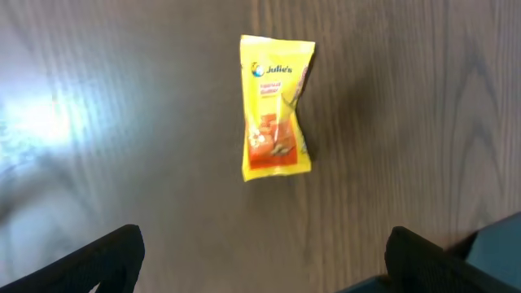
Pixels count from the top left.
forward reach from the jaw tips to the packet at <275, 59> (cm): 17.1
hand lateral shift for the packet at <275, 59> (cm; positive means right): 1.2
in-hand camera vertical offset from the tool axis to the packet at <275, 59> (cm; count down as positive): -3.9
